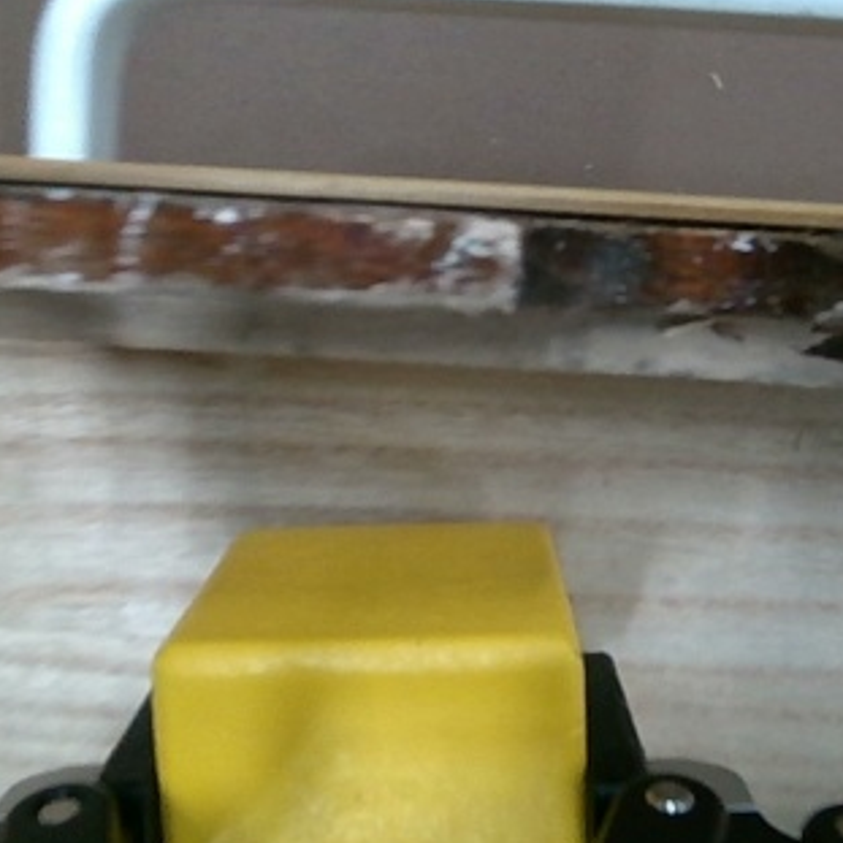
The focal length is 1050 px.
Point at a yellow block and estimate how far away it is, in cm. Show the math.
Location: (372, 684)
Edges: (158, 745), (584, 745)
Size in pixels = 584 - 158 = 426 px
Real size ~ 4.9 cm
Distance from the camera = focal length * real size / size in pixels = 1050 * 4.9 / 426 = 12.1 cm
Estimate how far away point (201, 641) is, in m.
0.122
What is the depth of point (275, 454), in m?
0.169
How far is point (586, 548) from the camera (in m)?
0.171
